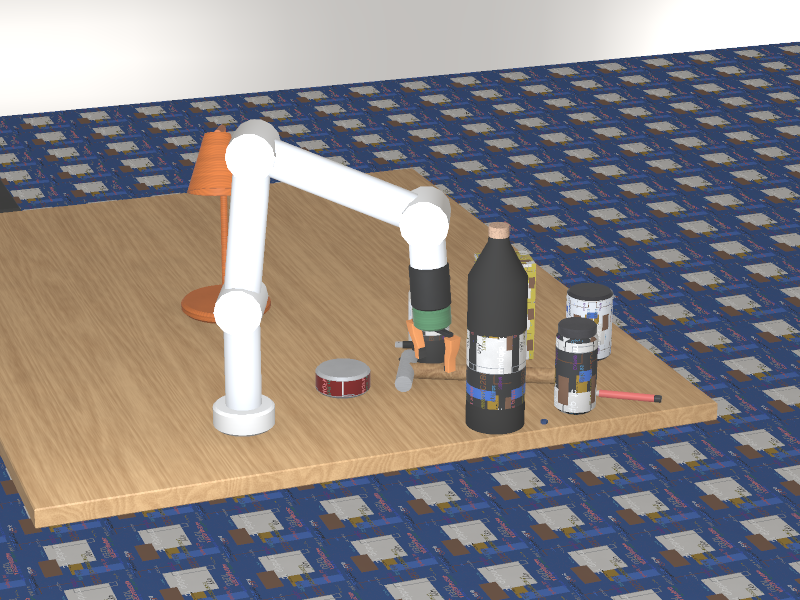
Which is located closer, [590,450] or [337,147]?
[590,450]

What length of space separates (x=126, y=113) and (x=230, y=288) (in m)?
4.604

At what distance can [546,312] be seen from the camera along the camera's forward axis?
3.581 meters

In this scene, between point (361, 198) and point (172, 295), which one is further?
point (172, 295)

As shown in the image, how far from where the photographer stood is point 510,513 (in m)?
4.572

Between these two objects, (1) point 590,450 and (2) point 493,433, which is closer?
(2) point 493,433

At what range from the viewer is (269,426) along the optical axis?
311.6cm

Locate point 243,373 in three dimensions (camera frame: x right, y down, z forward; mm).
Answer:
(-229, 107, 3083)

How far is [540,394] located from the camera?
128.05 inches

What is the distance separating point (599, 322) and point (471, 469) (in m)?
1.477

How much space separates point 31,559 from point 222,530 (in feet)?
1.336

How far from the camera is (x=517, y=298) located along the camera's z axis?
9.993 feet

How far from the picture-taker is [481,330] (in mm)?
3061

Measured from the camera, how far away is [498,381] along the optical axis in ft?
10.111

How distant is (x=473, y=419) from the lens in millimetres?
3120

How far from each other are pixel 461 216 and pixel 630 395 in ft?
3.012

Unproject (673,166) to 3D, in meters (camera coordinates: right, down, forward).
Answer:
(0.902, -0.440, 6.963)
